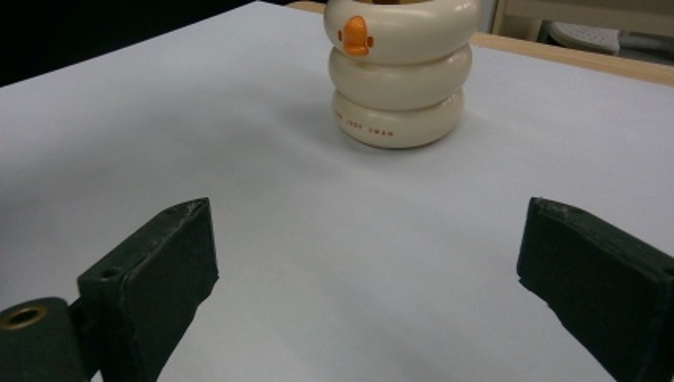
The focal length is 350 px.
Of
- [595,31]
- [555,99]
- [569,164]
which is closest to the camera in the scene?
[569,164]

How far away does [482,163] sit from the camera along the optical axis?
0.243 metres

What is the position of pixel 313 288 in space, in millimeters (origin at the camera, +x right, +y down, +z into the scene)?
(-12, 52, 181)

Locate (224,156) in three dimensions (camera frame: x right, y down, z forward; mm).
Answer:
(-88, -27, 273)

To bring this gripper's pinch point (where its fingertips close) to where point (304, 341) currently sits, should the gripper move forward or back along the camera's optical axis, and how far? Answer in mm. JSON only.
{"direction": "forward", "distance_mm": 49}

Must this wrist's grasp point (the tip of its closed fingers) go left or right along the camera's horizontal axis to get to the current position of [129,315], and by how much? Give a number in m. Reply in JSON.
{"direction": "left", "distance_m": 0.045}

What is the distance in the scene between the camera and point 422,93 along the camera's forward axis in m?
0.227

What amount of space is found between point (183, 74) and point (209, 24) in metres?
0.175

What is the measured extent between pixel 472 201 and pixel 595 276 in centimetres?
15.0

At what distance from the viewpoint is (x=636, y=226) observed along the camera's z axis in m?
0.193

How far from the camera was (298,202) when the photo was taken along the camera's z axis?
22.9 centimetres

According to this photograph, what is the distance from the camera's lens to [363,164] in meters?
0.253

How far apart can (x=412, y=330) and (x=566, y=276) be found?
0.312 feet

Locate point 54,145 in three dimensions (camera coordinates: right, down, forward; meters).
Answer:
(-0.251, -0.040, 0.306)

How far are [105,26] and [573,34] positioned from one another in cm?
184.1

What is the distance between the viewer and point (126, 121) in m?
0.328

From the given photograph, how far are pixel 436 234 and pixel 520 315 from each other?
0.059 meters

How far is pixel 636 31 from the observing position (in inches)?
43.13

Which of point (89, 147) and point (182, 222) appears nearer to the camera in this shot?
point (182, 222)

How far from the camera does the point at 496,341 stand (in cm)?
15.4

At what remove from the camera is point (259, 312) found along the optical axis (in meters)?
0.174

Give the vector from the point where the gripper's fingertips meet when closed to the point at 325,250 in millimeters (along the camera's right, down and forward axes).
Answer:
(-15, 28, 87)

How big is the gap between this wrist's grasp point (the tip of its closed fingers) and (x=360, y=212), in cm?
10.6

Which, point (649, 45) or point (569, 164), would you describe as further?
point (649, 45)

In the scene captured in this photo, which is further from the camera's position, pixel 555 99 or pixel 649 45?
pixel 649 45

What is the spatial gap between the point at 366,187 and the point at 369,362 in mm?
114

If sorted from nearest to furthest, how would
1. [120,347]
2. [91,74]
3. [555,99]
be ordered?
[120,347], [555,99], [91,74]
